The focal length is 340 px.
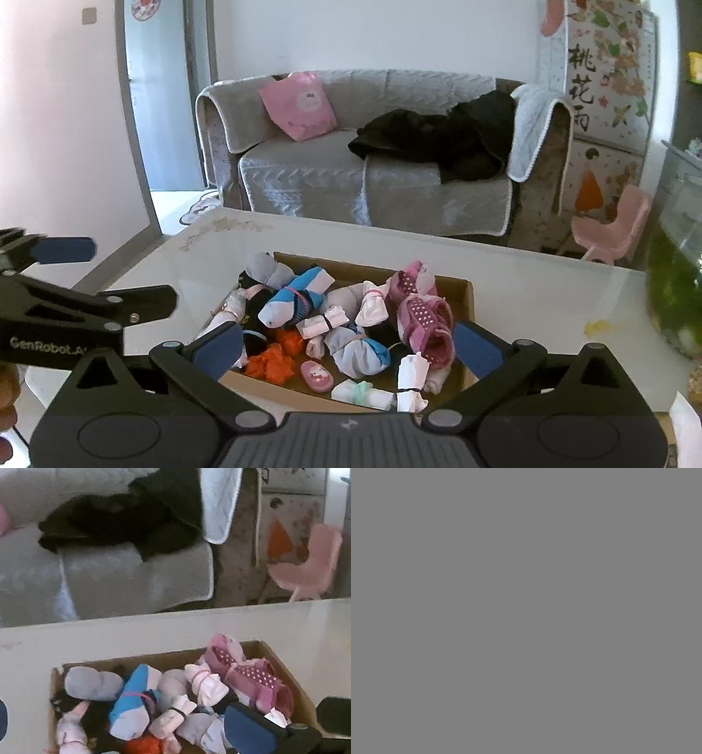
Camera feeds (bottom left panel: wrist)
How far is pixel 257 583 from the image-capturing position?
1602mm

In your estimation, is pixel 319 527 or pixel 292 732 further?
pixel 319 527

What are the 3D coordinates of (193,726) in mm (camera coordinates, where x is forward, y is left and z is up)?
(382, -23, -132)

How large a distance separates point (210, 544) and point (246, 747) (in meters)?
1.243

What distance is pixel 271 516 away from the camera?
1.554 m

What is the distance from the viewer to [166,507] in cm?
131.8

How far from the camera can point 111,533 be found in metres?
1.275

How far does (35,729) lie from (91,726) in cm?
11.6

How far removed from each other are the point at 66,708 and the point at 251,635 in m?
0.385

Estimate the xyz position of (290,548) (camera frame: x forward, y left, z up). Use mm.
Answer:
(1664, -598, 320)

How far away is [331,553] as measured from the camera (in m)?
1.399

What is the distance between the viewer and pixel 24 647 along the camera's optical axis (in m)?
0.583

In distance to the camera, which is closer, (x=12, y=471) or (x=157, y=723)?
(x=157, y=723)

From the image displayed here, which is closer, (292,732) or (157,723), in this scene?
(292,732)

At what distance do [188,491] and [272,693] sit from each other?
1.115 metres

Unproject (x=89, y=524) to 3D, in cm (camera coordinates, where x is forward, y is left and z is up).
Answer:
(126.1, 32.2, 33.6)

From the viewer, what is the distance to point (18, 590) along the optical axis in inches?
46.60

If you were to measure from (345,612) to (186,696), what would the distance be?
523 millimetres

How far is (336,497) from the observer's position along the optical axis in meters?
1.500

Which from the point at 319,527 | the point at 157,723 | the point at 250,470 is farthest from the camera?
the point at 319,527

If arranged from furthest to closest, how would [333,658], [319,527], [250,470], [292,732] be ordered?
[319,527] → [250,470] → [333,658] → [292,732]

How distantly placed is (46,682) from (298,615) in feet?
1.725

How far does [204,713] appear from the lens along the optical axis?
0.391 m
